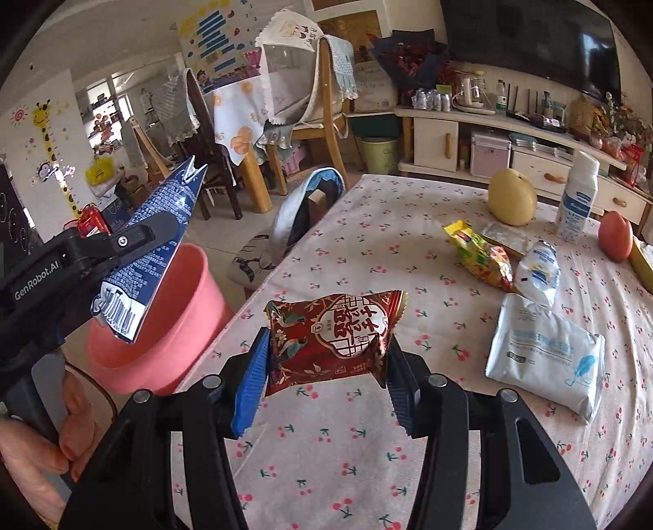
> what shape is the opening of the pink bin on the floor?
it's round.
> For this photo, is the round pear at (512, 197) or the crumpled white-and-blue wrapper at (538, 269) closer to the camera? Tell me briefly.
The crumpled white-and-blue wrapper is closer.
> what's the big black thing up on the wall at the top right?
a tv
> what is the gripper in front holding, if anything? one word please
packet
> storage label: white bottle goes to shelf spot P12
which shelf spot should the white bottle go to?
shelf spot P12
